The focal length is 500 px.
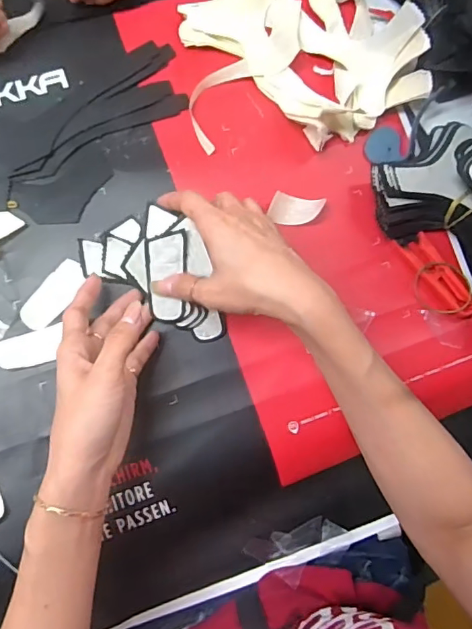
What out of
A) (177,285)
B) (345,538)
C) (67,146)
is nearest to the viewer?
(177,285)

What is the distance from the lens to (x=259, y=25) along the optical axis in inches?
17.87

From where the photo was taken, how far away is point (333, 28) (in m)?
0.461

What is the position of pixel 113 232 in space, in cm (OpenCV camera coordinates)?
(-10.1, -6.8, 41.3)

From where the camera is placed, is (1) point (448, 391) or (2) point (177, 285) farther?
(1) point (448, 391)

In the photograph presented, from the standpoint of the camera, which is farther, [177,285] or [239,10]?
[239,10]

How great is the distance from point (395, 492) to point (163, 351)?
0.691ft

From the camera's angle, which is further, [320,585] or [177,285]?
[320,585]

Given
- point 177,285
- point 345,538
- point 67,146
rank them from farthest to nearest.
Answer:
1. point 345,538
2. point 67,146
3. point 177,285

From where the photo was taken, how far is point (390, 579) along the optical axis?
0.487 metres

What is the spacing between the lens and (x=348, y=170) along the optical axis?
0.461 metres

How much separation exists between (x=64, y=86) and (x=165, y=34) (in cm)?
10.1

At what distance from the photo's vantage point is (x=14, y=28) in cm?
43.4

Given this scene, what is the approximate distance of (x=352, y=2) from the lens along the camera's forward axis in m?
0.475

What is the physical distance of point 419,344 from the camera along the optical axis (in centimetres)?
43.9

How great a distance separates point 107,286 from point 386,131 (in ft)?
0.955

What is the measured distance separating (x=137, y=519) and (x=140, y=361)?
0.128 meters

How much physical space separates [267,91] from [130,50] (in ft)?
0.418

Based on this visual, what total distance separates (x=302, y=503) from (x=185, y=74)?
0.406 meters

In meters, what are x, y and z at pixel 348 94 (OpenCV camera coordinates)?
(0.100, -0.196, 0.444)

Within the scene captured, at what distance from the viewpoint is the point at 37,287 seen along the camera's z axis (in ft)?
1.351

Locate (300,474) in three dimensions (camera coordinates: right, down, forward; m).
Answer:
(0.055, 0.137, 0.425)

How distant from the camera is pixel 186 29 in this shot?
0.447 m
